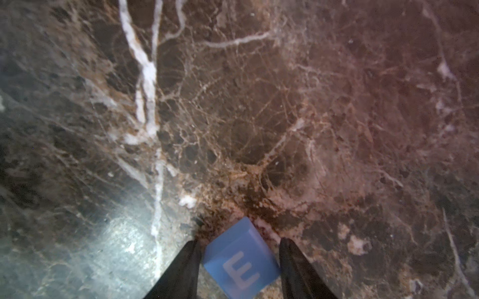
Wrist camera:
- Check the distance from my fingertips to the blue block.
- 10 mm in a straight line.
